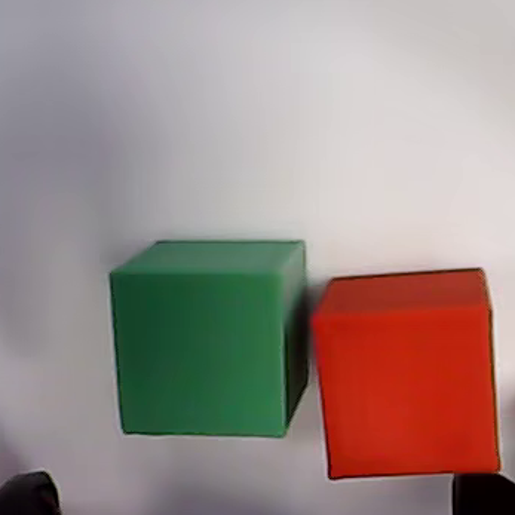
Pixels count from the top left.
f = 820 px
### Would the red cube at 402,340 make it through a 4 cm-wide passage? (yes/no)
Yes

### Can you tell how far the red cube at 402,340 is from the camera? (Unit: cm) Number only.
9.5

